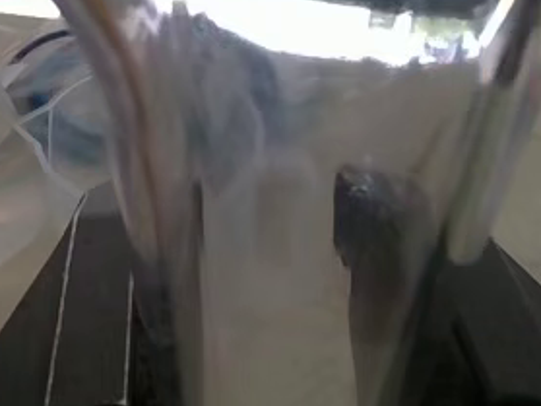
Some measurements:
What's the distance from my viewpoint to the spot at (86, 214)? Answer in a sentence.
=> Looking through the camera, the spot at (86, 214) is about 2.9in away.
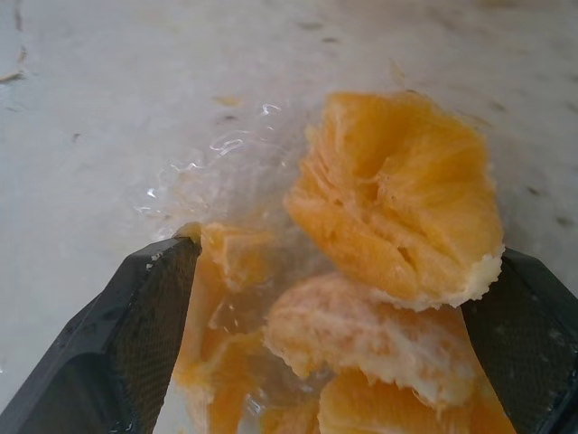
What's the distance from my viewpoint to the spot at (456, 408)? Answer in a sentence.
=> Looking through the camera, the spot at (456, 408) is about 3.1in away.
